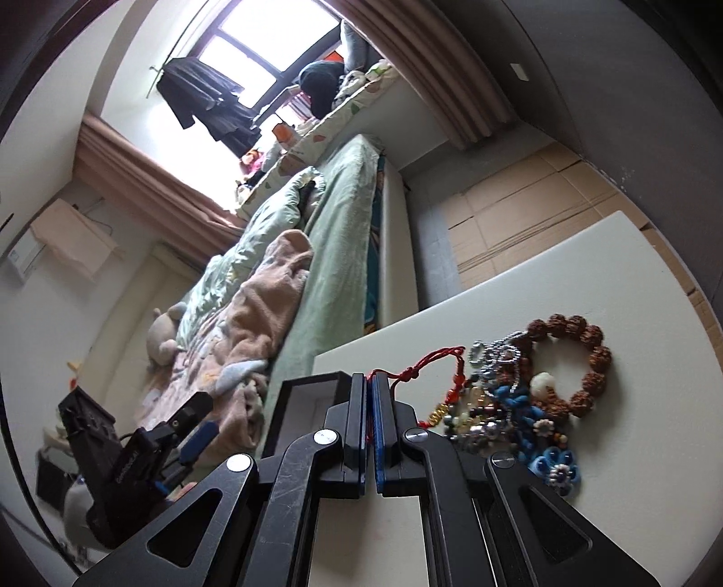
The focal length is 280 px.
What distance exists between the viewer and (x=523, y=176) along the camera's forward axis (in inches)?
36.80

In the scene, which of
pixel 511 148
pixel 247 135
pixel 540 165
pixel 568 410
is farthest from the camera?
pixel 247 135

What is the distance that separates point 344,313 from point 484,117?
1.38 metres

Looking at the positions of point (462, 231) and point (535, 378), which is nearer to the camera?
point (535, 378)

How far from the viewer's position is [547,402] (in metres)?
0.16

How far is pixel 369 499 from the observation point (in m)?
0.22

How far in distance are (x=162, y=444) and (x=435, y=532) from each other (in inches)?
7.11

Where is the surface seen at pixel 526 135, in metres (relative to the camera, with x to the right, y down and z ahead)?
(0.833, -0.913, 1.052)

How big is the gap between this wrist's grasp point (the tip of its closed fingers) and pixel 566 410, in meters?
0.14

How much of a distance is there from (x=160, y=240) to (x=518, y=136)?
114.08 inches

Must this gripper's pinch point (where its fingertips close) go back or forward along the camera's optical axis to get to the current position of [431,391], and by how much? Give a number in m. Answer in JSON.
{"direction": "forward", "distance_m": 0.121}

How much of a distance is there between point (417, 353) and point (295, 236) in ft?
1.74

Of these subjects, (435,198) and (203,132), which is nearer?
(435,198)

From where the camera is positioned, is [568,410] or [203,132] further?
[203,132]

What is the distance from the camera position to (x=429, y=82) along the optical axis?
1.01 metres

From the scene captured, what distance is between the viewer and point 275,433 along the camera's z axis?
29.0 cm

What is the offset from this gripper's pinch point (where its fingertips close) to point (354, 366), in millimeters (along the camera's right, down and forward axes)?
(-15, 34, 216)

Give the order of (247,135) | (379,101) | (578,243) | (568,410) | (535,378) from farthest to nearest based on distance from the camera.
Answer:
(247,135) → (379,101) → (578,243) → (535,378) → (568,410)

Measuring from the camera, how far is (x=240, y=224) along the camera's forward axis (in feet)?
6.22

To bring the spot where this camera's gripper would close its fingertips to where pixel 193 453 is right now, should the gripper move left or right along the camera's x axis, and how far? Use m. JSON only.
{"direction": "left", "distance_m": 0.173}

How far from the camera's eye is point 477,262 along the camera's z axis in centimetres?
90.5

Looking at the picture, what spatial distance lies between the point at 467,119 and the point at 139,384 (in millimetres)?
2723

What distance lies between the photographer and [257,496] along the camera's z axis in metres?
0.06

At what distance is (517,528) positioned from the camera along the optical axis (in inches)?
1.56

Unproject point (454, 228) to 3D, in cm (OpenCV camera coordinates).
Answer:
(37.1, -34.6, 109.0)

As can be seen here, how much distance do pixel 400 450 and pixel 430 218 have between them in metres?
1.30

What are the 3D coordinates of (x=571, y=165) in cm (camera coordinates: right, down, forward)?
(81.6, -57.5, 76.3)
